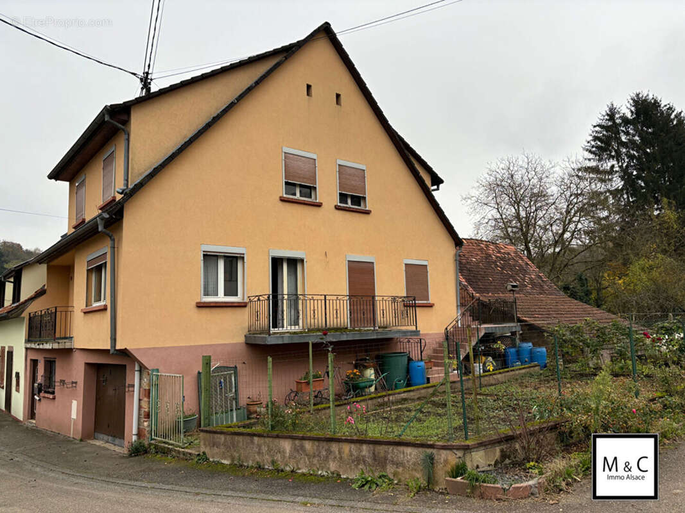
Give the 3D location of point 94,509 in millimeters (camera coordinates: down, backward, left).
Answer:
(3469, -7391, 3403)

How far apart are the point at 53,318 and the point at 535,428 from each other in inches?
543

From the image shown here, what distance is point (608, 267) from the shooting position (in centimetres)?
3030

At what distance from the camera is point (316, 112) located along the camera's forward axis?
1525 cm

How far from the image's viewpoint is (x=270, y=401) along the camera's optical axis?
29.9 ft

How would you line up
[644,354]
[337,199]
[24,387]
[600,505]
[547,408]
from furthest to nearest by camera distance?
1. [24,387]
2. [337,199]
3. [644,354]
4. [547,408]
5. [600,505]

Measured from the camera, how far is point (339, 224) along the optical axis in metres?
15.2

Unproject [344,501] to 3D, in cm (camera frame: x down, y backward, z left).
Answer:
(315, -691, -2)

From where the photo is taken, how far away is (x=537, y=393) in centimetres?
1073

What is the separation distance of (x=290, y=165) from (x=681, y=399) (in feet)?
33.4

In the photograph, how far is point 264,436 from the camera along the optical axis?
28.8 feet

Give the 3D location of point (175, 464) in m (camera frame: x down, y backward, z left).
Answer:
(3.79, -9.83, 3.04)

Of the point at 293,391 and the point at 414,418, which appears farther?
the point at 293,391

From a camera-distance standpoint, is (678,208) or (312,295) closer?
(312,295)

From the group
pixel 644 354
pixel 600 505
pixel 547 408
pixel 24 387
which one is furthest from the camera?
pixel 24 387

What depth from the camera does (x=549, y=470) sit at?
6.70 metres

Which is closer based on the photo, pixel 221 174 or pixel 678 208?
pixel 221 174

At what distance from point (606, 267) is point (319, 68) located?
22.5 meters

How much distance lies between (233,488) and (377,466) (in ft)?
7.18

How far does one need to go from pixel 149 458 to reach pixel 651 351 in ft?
36.4

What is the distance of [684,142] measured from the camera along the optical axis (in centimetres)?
3259

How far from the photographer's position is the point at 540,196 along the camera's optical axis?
30.3 meters

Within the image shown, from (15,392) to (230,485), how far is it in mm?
15798
